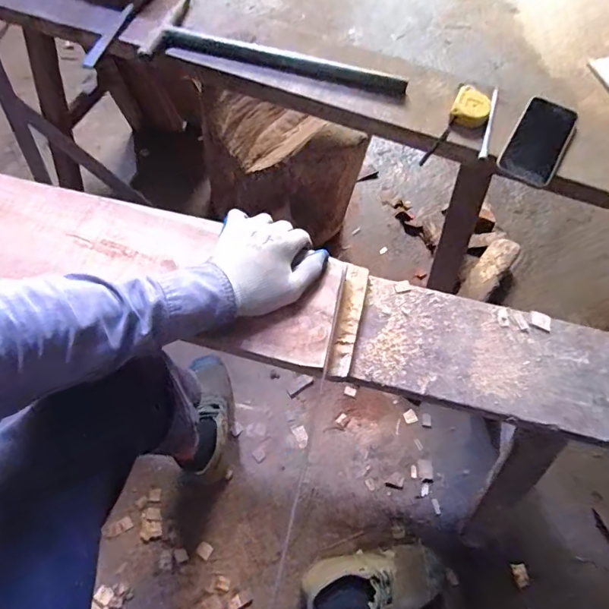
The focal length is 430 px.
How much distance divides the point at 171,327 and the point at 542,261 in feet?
3.480

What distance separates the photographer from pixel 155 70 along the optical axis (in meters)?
1.177

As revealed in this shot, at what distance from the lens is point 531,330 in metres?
0.504

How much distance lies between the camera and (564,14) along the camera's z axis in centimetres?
162.4

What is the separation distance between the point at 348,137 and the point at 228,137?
0.240 metres

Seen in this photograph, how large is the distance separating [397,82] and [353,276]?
1.167 ft

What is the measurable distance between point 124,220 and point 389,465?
68.6 centimetres

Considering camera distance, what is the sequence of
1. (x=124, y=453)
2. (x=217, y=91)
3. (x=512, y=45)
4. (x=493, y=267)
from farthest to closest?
(x=512, y=45), (x=493, y=267), (x=217, y=91), (x=124, y=453)

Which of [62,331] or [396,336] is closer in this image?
[62,331]

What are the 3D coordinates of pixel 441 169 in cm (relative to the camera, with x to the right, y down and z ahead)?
(39.5, -38.8, 124.0)

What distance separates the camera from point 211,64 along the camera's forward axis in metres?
0.684

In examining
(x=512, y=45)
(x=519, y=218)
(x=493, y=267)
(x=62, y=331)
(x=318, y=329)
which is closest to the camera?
(x=62, y=331)

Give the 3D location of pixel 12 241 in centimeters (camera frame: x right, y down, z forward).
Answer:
(-33.1, -7.2, 48.8)

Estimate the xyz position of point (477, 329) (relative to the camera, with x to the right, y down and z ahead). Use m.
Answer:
(0.200, 0.029, 0.499)

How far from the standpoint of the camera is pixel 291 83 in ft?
2.207

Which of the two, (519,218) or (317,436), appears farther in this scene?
(519,218)

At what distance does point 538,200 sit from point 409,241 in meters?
0.413

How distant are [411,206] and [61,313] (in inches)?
40.59

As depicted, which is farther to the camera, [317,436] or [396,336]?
[317,436]

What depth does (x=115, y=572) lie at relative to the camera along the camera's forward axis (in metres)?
0.780

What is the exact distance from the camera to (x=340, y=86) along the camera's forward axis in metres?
0.673

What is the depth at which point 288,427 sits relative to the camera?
90.5 cm

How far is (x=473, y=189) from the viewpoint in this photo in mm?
730
